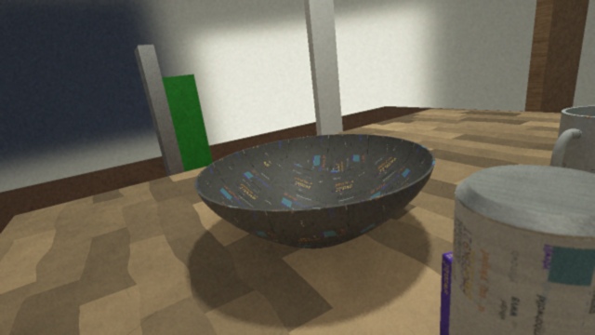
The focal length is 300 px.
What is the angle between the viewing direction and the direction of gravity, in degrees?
72
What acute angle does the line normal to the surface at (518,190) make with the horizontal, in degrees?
90
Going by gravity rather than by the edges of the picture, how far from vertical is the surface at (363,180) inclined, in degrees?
49
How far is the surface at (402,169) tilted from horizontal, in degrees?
51
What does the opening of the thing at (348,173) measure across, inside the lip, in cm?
25.1
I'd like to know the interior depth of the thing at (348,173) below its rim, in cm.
8.1
